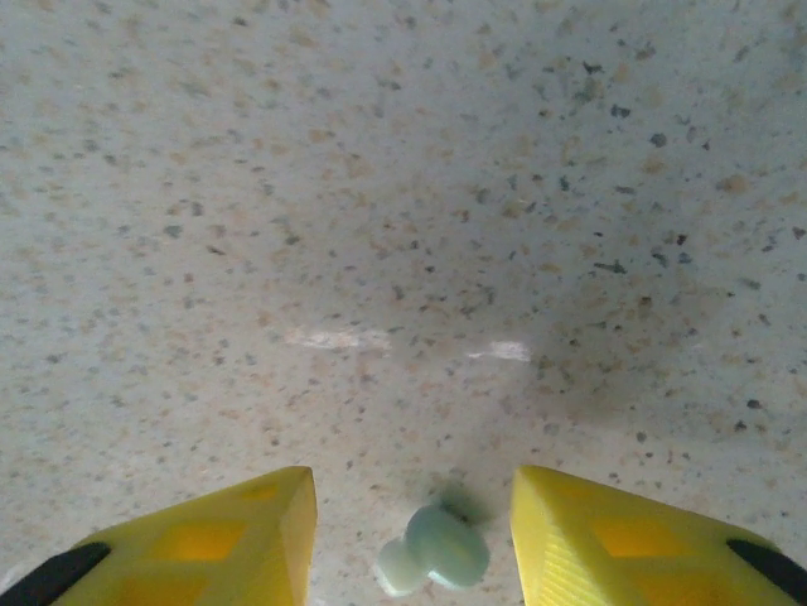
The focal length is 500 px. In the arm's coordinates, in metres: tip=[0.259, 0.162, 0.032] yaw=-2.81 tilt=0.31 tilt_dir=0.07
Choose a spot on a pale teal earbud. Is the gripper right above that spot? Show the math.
Pale teal earbud: pixel (441, 549)
Spot straight below the gripper: (442, 420)
Error right in the picture ~ 0.003 m
Error up in the picture ~ -0.025 m
Picture right, in the arm's axes = (cos(yaw), sin(yaw)) = (cos(-2.81), sin(-2.81)) = (-0.946, -0.326)
Picture up, in the arm's axes = (-sin(yaw), cos(yaw)) = (0.326, -0.946)
Move = error right * picture right + error up * picture up = 0.003 * (-0.946, -0.326) + (-0.025) * (0.326, -0.946) = (-0.011, 0.023) m
New position = tip + move = (0.259, 0.162) + (-0.011, 0.023) = (0.248, 0.185) m
Distance to move = sqrt((-0.011)**2 + 0.023**2) = 0.025 m
Lined up (within 0.02 m)? 0.025 >= 0.02, so no
